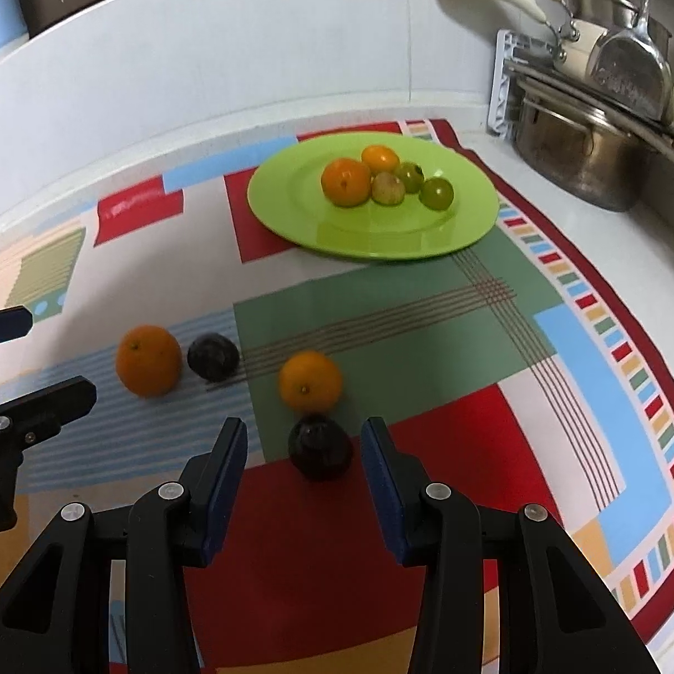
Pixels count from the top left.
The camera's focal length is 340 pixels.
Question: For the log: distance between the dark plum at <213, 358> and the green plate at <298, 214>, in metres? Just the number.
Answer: 0.145

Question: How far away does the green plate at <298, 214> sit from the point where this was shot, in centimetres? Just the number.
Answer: 26.2

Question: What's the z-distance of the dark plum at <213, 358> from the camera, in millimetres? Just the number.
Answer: 176

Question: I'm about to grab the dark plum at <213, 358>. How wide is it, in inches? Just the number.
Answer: 1.1

